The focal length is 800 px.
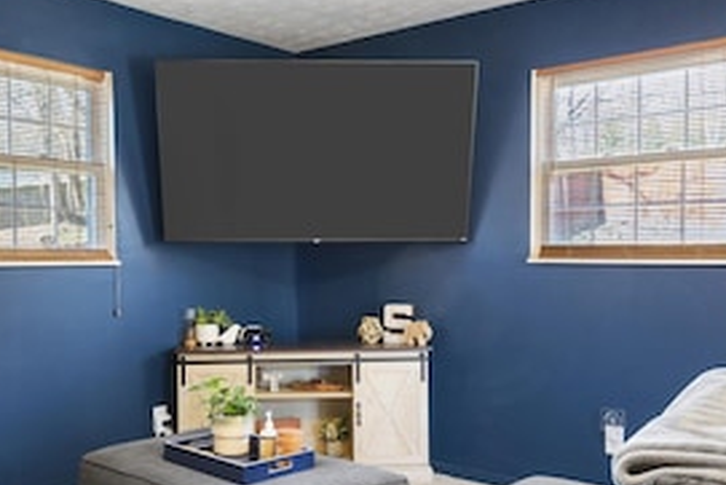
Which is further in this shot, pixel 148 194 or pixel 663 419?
pixel 148 194

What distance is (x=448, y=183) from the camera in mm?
4140

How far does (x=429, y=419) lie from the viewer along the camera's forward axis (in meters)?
4.33

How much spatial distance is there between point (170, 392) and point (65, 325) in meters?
0.72

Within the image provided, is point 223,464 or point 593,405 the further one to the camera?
point 593,405

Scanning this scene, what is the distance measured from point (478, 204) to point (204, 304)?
5.21ft

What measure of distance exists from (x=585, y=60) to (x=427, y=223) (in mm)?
1089

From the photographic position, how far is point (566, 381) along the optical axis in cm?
389

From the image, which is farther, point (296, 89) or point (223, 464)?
point (296, 89)

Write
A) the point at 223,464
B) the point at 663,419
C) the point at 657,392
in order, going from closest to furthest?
the point at 663,419
the point at 223,464
the point at 657,392

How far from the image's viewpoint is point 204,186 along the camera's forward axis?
4.10 metres

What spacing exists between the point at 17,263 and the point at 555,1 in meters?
2.83

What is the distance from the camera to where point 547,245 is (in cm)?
405

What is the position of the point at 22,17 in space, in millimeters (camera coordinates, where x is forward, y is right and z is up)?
(3579, -1543, 1012)

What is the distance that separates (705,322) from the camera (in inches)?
139

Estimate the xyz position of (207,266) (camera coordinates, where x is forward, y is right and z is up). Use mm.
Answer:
(4442, -880, -140)

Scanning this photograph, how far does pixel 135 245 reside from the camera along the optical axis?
13.3 feet

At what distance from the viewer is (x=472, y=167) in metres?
4.26

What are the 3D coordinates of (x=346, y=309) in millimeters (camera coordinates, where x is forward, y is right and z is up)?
(4789, -105, -409)

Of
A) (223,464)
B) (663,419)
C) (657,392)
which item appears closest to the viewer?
(663,419)

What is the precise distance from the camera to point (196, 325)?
13.6 ft

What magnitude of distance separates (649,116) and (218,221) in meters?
2.15

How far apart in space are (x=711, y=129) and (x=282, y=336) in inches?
104
